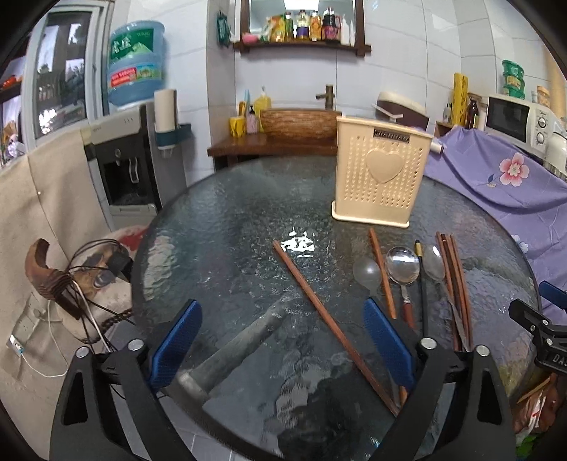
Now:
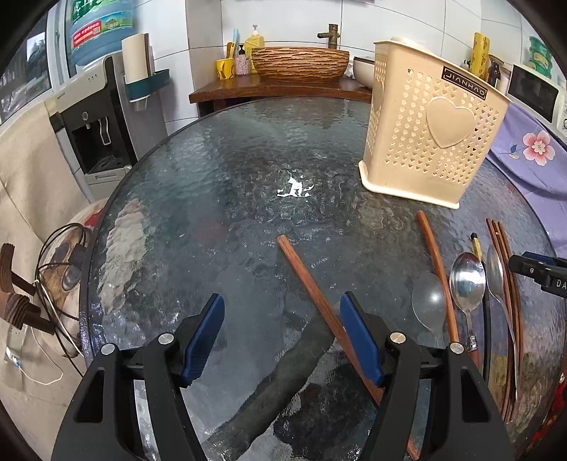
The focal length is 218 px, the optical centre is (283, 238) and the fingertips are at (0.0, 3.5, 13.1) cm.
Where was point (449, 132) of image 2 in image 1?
[385, 171]
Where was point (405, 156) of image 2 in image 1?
[357, 193]
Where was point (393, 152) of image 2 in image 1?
[348, 191]
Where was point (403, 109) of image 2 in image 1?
[350, 162]
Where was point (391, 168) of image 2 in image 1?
[348, 202]
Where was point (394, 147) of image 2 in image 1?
[349, 187]
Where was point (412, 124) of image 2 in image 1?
[358, 170]
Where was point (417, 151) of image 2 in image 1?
[365, 188]
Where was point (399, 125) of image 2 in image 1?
[349, 172]
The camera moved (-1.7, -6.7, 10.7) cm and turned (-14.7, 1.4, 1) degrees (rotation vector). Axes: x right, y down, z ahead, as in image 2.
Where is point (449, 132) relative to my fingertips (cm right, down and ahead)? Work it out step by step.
In image 1: (385, 171)
Lens distortion: too large to triangulate
Depth by eye ≈ 13.9 cm
Right of the camera ≈ 15.3 cm
Down from the camera ≈ -9.8 cm
From the fingertips = (right, down, depth) - fingertips = (15.3, -9.8, 13.9) - (0.0, 3.5, 13.1) = (15.3, -13.3, 0.8) cm
Would closing now pinch that exact spot? no
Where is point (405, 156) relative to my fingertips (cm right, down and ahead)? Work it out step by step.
In image 1: (357, 193)
Lens distortion: too large to triangulate
Depth by eye ≈ 17.9 cm
Right of the camera ≈ 12.1 cm
Down from the camera ≈ -8.1 cm
From the fingertips = (right, down, depth) - fingertips = (12.1, -8.1, 17.9) - (0.0, 3.5, 13.1) = (12.1, -11.6, 4.8) cm
Would closing now pinch that exact spot? no
